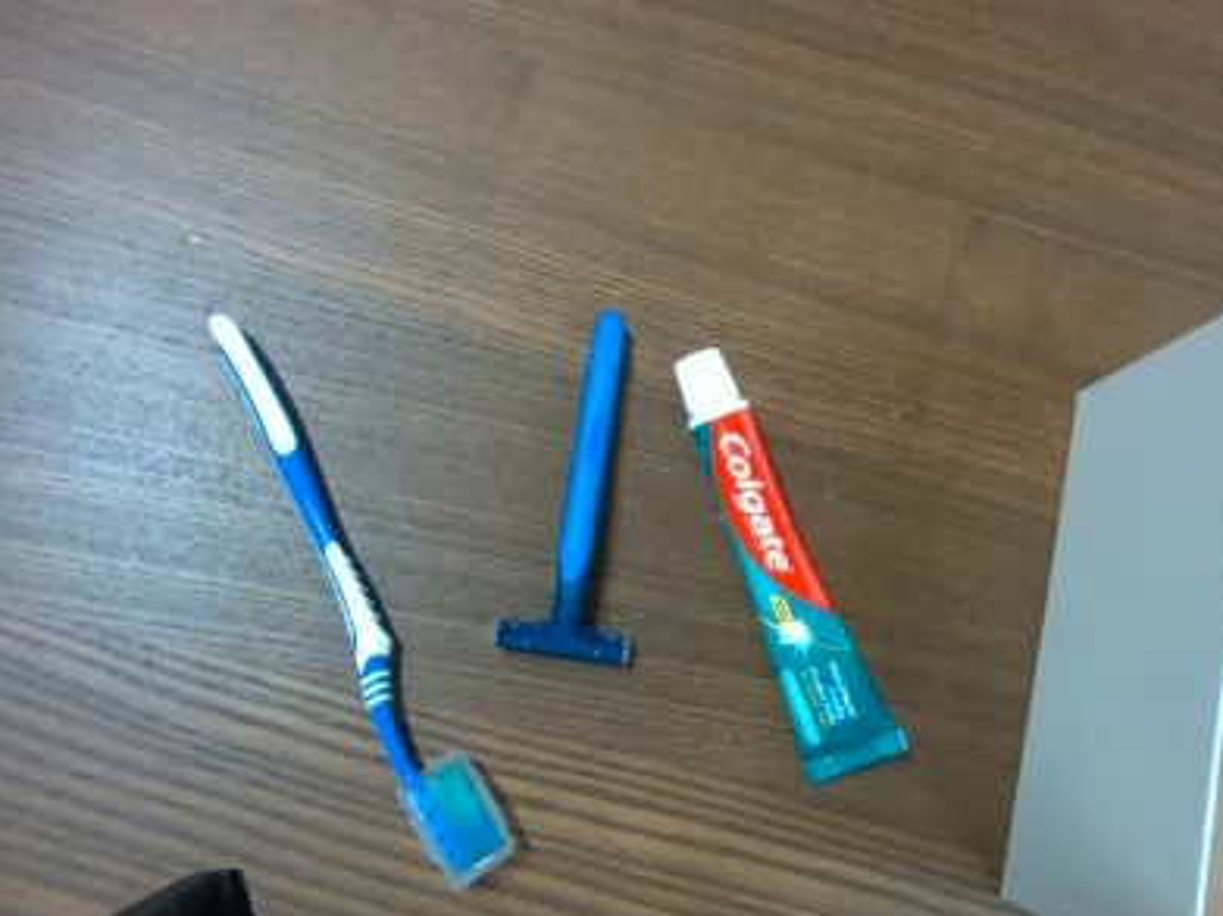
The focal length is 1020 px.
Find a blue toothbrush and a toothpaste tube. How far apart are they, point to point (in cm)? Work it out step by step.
Blue toothbrush: at (442, 792), depth ≈ 30.4 cm
Toothpaste tube: at (846, 729), depth ≈ 32.9 cm
Offset across the image ≈ 12.4 cm
Depth offset = 32.9 − 30.4 = 2.5 cm
Straight-line distance = √(offset across the image² + depth offset²) = √(12.4² + 2.5²) = 12.6 cm
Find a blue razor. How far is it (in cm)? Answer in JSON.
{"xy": [561, 636], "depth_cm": 31.8}
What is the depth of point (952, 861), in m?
0.34
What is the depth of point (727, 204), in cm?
35.4
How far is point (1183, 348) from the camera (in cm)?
30.7
